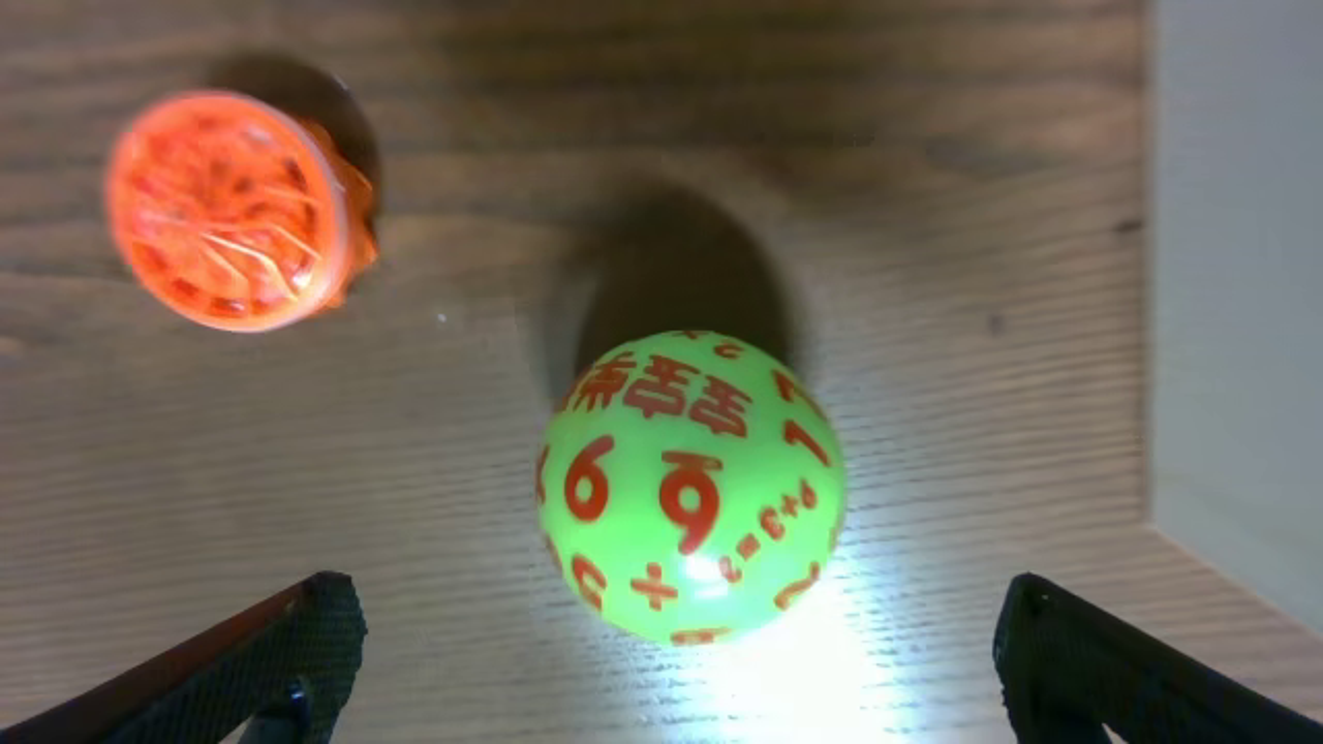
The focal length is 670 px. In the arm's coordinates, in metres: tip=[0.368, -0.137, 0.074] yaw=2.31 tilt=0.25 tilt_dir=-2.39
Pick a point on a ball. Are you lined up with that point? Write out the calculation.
Ball: at (691, 468)
Spot straight below the gripper: (662, 544)
Offset right in the image ~ 0.005 m
Offset up in the image ~ 0.013 m
Image right, in the arm's axes = (cos(yaw), sin(yaw)) = (cos(2.31), sin(2.31)) = (-0.674, 0.739)
Image up, in the arm's axes = (-sin(yaw), cos(yaw)) = (-0.739, -0.674)
Move = offset right * image right + offset up * image up = 0.005 * (-0.674, 0.739) + 0.013 * (-0.739, -0.674) = (-0.013, -0.005) m
Target = tip + move = (0.368, -0.137) + (-0.013, -0.005) = (0.355, -0.142) m
Distance to move = sqrt((-0.013)**2 + (-0.005)**2) = 0.014 m
Lined up (within 0.02 m)? 0.014 < 0.02, so yes
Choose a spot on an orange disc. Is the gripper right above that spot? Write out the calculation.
Orange disc: at (236, 195)
Spot straight below the gripper: (662, 544)
Offset right in the image ~ -0.093 m
Offset up in the image ~ 0.061 m
Image right, in the arm's axes = (cos(yaw), sin(yaw)) = (cos(2.31), sin(2.31)) = (-0.674, 0.739)
Image up, in the arm's axes = (-sin(yaw), cos(yaw)) = (-0.739, -0.674)
Move = offset right * image right + offset up * image up = -0.093 * (-0.674, 0.739) + 0.061 * (-0.739, -0.674) = (0.018, -0.110) m
Target = tip + move = (0.368, -0.137) + (0.018, -0.110) = (0.386, -0.247) m
Distance to move = sqrt(0.018**2 + (-0.110)**2) = 0.111 m
Lined up (within 0.02 m)? 0.111 >= 0.02, so no
